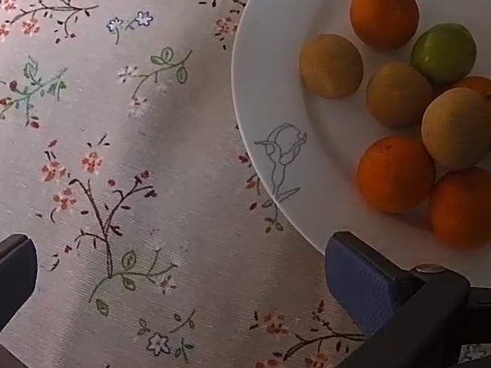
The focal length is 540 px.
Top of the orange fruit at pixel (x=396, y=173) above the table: 2.9 cm
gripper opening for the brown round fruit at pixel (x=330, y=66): 2.7 cm
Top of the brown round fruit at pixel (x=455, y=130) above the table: 4.5 cm
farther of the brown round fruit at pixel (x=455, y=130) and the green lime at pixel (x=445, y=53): the green lime
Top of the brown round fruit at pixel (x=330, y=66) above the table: 2.6 cm
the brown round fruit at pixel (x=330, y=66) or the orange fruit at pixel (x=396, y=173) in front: the orange fruit
